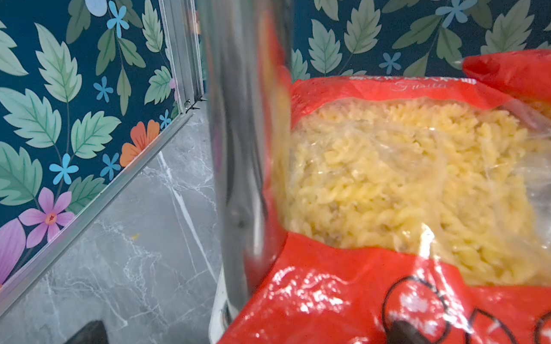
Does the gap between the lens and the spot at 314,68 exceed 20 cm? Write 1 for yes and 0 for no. 1
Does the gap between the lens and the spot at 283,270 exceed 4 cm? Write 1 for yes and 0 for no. 1
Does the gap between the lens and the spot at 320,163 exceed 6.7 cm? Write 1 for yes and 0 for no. 1
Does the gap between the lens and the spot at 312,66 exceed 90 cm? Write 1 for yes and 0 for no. 0
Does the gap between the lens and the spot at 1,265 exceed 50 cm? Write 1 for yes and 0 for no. 0
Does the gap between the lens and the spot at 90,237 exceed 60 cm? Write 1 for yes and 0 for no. 0
